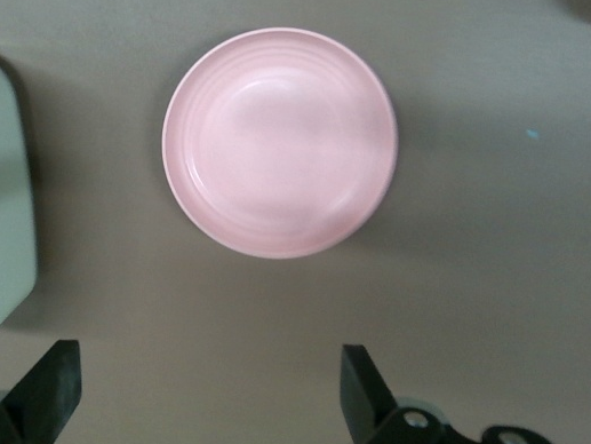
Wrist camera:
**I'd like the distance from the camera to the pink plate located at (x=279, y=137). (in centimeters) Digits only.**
39.4

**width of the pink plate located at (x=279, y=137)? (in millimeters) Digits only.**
204

